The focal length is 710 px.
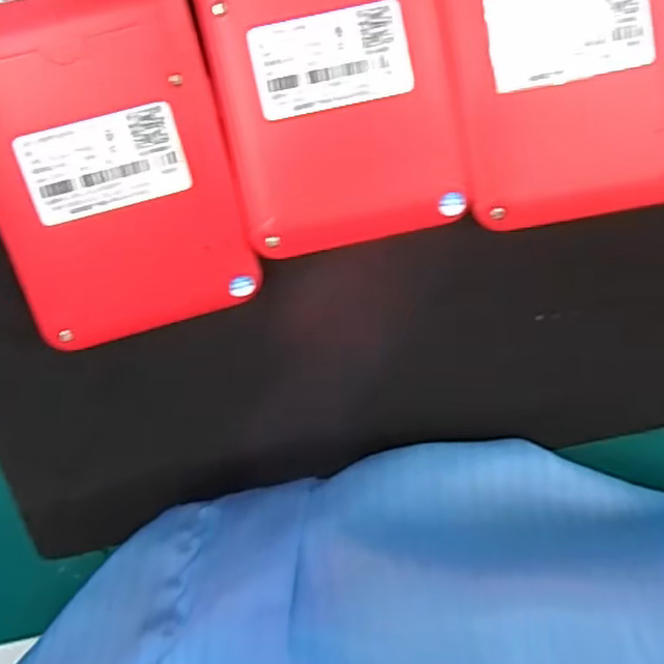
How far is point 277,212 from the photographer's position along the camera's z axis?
7.43 inches

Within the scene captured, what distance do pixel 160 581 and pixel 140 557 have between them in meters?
0.01

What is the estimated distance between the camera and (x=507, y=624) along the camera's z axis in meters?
0.16

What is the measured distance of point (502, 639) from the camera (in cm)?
15.8

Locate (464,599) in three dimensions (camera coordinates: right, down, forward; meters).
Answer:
(0.027, 0.054, 0.164)

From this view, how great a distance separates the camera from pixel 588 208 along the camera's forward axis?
191mm

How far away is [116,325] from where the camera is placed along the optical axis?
0.649 ft

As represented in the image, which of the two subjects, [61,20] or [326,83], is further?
[326,83]

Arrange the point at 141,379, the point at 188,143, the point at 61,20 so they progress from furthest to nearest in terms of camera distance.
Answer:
1. the point at 141,379
2. the point at 188,143
3. the point at 61,20

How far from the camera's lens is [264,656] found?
154mm

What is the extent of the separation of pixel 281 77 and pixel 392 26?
0.103ft

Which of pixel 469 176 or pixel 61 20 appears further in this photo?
pixel 469 176

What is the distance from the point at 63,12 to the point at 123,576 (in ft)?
0.45

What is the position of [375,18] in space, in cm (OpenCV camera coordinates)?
(1.1, -8.0, 17.1)

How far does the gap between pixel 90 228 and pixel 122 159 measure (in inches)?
0.85

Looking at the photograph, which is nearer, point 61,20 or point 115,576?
point 61,20

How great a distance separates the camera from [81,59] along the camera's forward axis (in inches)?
6.29

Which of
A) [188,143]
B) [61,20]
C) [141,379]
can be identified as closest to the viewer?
[61,20]

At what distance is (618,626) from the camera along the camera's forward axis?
15.8 centimetres

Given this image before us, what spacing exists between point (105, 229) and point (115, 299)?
2.0 centimetres

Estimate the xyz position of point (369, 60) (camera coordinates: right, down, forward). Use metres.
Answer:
(0.010, -0.070, 0.174)

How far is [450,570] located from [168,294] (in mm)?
97

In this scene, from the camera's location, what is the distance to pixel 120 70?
0.534 feet
